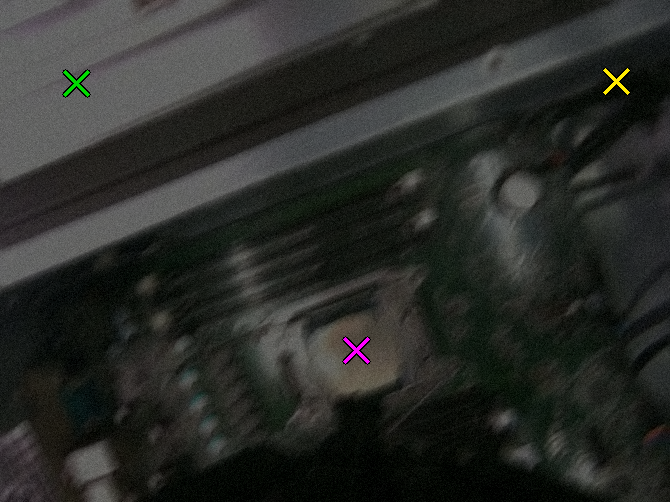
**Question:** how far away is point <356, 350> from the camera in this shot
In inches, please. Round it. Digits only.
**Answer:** 9

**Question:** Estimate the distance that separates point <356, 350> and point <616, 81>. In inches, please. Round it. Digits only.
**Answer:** 8

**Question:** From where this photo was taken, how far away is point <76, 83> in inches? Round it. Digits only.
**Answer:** 10

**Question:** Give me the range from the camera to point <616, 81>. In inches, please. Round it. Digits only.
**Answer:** 9

